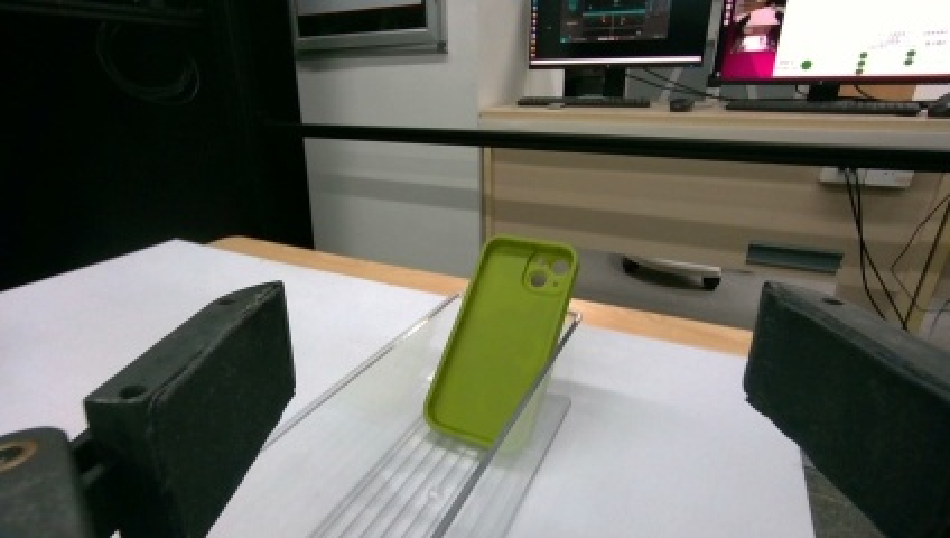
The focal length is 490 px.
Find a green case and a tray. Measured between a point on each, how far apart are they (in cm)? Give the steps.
Green case: pixel (505, 330), depth ~ 34.7 cm
Tray: pixel (357, 474), depth ~ 29.1 cm
Gap in the image plane ~ 12.2 cm
Depth gap = 34.7 - 29.1 = 5.6 cm
Distance = sqrt(gap in the image plane**2 + depth gap**2) = sqrt(12.2**2 + 5.6**2) = 13.4 cm
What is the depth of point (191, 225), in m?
1.549
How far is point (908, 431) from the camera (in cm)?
6.2
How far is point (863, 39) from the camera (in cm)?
129.4
